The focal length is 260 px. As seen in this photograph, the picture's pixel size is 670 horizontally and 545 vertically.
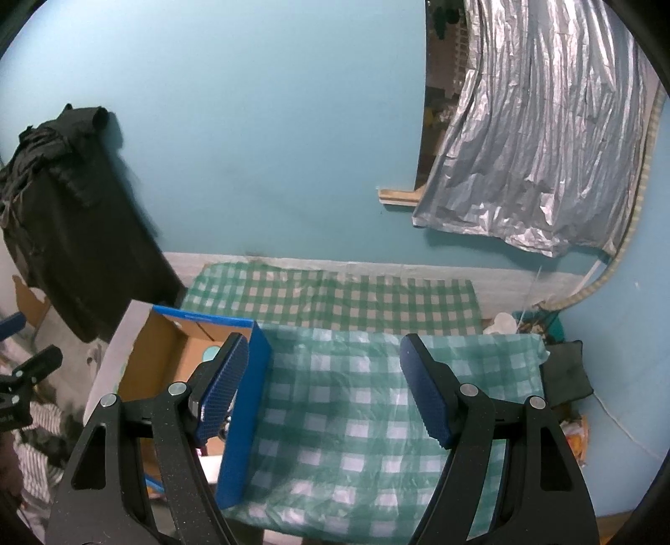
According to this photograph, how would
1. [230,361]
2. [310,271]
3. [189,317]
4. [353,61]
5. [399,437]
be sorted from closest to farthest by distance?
[230,361]
[399,437]
[189,317]
[353,61]
[310,271]

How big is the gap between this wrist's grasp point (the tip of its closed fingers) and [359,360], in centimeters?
34.4

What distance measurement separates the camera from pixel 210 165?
2.372 feet

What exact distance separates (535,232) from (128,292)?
155.2 cm

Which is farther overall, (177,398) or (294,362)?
(294,362)

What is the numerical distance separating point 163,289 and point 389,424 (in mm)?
1222

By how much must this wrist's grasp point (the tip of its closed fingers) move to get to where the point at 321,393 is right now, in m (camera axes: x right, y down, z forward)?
(-0.006, 0.172, 0.280)

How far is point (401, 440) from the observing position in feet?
1.113

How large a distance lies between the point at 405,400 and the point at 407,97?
0.649 meters

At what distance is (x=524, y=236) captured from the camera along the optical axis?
620 millimetres

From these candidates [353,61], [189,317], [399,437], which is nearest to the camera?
[399,437]

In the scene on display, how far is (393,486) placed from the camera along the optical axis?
0.940ft

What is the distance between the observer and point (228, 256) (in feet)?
3.485

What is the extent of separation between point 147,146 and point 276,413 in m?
0.910

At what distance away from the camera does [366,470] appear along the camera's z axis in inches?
12.29

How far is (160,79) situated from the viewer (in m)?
0.482

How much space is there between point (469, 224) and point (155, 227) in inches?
48.58

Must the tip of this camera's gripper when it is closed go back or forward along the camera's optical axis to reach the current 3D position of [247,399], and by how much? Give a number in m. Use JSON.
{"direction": "forward", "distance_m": 0.216}

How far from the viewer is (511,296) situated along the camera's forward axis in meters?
0.978

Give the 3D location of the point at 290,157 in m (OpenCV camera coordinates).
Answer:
(-0.096, -0.325, 0.681)

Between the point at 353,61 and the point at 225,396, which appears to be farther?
the point at 353,61

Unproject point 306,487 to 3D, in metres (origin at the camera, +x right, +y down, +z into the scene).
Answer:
(-0.028, 0.338, 0.298)

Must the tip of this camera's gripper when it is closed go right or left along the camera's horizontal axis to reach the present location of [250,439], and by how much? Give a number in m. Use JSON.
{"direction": "left", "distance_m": 0.122}

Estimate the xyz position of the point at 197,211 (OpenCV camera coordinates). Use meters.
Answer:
(-0.488, -0.227, 0.885)

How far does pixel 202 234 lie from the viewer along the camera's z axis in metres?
0.979

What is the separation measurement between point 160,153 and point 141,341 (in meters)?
0.662
